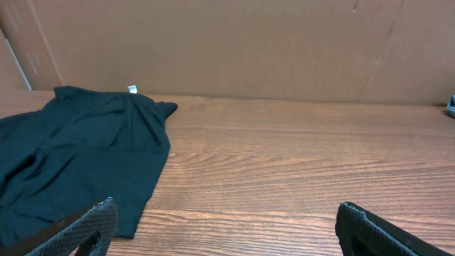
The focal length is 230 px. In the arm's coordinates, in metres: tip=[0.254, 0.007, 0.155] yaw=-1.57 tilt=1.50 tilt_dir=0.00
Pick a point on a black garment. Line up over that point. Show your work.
Black garment: pixel (84, 148)
Spot straight below the gripper: below the picture
Gap right in the picture: about -0.208 m
Gap up in the picture: about 0.212 m
Picture right, in the arm's axes = (cos(yaw), sin(yaw)) = (cos(-1.57), sin(-1.57)) = (0.001, -1.000)
Picture up, in the arm's axes = (-sin(yaw), cos(yaw)) = (1.000, 0.001)
Move = gap right * picture right + gap up * picture up = -0.208 * (0.001, -1.000) + 0.212 * (1.000, 0.001) = (0.212, 0.208) m
Target = tip + move = (0.254, 0.007) + (0.212, 0.208) = (0.466, 0.215) m
Length of the move = sqrt(0.212^2 + 0.208^2) = 0.297 m
Already lined up (within 0.02 m)? 0.297 >= 0.02, so no
